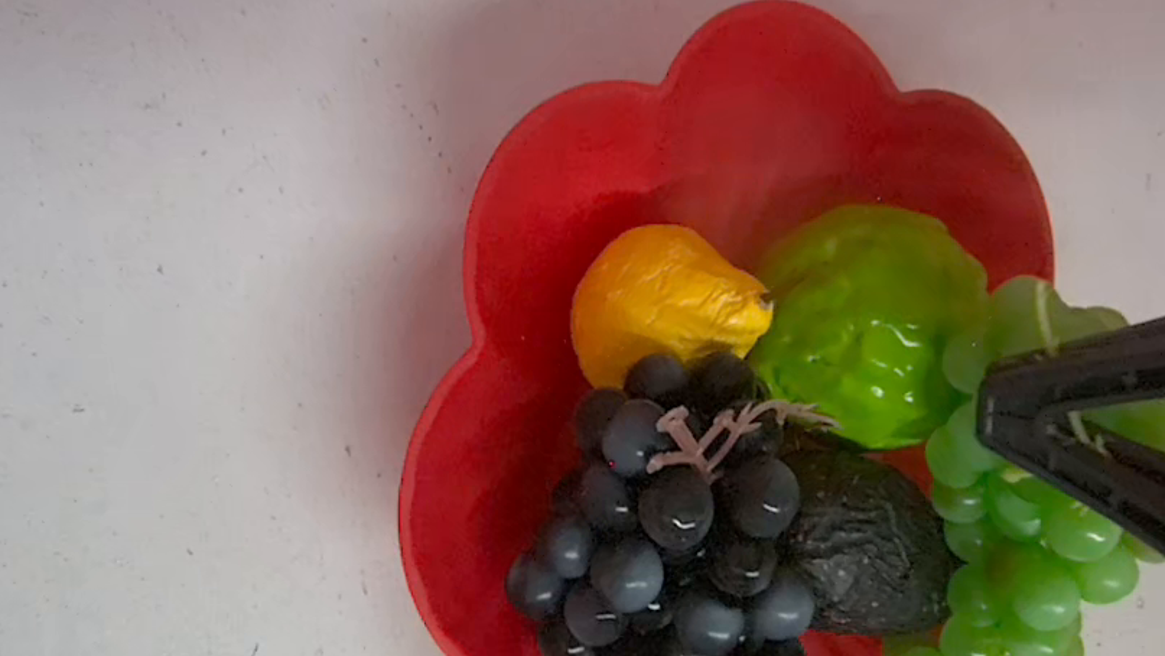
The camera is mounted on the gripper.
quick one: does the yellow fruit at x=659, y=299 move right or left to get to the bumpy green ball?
right
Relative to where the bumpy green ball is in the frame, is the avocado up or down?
down
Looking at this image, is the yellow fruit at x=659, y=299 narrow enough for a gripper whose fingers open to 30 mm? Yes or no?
no
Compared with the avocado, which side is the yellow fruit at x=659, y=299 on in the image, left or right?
left
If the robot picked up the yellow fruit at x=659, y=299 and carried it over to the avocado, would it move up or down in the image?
down
